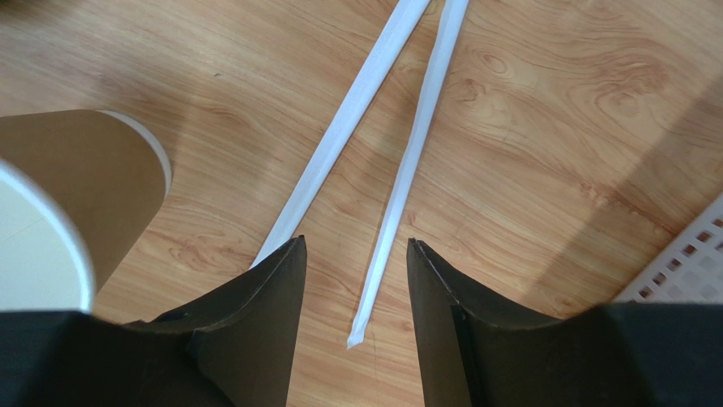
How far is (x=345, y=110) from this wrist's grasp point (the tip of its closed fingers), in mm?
73

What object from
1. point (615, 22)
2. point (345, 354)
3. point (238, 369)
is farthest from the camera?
point (345, 354)

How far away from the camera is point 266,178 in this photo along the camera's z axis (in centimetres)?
20.2

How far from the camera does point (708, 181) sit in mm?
204

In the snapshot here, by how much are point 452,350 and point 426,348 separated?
35 millimetres

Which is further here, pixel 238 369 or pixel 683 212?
pixel 683 212

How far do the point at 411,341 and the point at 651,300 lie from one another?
14.5 cm

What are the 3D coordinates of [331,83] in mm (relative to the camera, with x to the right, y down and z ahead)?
(-12, -59, 181)

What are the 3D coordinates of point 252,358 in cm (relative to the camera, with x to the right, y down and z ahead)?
(-2.2, 3.3, 7.7)

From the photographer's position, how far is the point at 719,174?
20.2 centimetres

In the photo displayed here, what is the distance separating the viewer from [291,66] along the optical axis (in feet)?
0.582

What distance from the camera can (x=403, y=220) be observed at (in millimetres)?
214

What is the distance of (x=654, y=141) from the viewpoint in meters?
0.194

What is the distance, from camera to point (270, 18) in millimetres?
168

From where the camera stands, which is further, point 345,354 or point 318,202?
point 345,354

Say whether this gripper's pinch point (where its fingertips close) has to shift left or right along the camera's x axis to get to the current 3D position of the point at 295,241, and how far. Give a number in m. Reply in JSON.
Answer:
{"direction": "left", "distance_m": 0.023}

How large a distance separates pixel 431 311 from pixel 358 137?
4.54 inches

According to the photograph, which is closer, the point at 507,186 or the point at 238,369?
the point at 238,369

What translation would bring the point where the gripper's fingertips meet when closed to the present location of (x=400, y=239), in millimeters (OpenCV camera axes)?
(27, 5, 70)

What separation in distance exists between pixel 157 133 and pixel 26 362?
7.28 inches

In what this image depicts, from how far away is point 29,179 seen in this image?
0.350 feet

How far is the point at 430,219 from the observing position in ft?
0.702

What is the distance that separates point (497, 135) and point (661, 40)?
85 millimetres

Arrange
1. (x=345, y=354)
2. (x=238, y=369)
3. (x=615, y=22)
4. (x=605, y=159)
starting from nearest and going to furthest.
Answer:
(x=238, y=369) < (x=615, y=22) < (x=605, y=159) < (x=345, y=354)

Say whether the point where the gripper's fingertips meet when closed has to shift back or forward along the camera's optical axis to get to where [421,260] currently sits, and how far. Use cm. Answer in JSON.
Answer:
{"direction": "back", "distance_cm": 3.5}

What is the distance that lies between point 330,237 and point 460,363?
0.501ft

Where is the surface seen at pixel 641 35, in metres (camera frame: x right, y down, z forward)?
(0.136, -0.079, 0.172)
